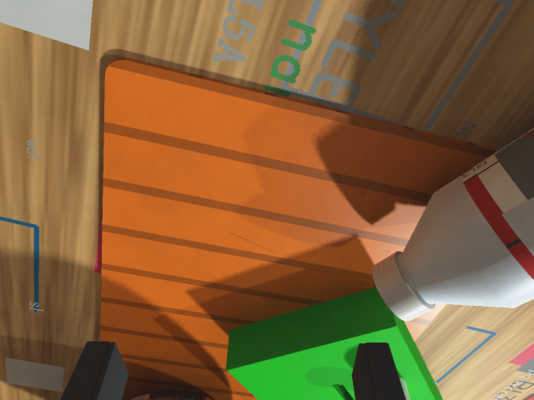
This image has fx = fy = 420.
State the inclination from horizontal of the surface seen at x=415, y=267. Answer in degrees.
68
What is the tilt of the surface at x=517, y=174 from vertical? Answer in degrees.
10
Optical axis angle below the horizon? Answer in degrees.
51
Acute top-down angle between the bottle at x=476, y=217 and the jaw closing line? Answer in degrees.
46
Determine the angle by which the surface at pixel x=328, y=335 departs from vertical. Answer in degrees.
0
